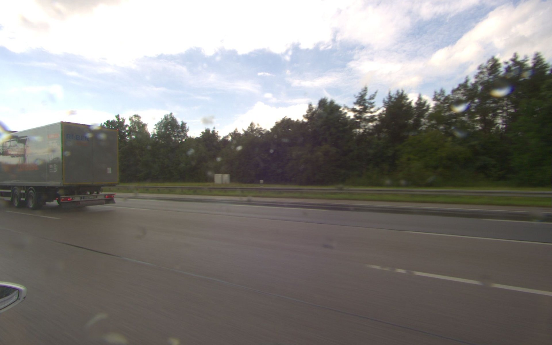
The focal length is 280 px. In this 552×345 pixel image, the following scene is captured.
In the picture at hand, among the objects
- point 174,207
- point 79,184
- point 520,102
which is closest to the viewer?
point 79,184

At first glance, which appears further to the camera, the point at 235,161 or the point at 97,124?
the point at 235,161

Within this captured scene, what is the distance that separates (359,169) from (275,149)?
41.5ft

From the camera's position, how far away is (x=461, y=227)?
8506 millimetres

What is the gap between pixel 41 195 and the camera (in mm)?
14116

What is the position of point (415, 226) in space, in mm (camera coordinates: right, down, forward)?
(4339, 1470, 8832)

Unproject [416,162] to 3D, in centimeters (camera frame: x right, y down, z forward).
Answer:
(1357, -138, 2733)

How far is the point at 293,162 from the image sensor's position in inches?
1386

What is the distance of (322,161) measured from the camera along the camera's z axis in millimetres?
31198

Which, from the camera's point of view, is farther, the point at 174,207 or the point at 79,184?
the point at 174,207

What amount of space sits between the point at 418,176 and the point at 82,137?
27078 mm

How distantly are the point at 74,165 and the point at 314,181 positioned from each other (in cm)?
2555

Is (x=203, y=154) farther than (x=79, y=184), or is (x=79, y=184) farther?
(x=203, y=154)

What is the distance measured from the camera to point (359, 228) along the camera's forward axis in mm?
8545

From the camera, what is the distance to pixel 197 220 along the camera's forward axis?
10.3 metres

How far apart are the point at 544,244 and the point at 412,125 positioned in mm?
35386

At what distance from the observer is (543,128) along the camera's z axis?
24663 millimetres

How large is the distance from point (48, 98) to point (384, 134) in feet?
101

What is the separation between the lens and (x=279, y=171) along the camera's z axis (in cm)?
3858

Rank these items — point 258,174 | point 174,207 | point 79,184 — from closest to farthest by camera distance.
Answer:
point 79,184, point 174,207, point 258,174

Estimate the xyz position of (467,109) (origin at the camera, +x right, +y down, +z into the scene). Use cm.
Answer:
(2507, -860, 3696)

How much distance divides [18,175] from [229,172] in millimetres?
26134

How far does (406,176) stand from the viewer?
27.5 m
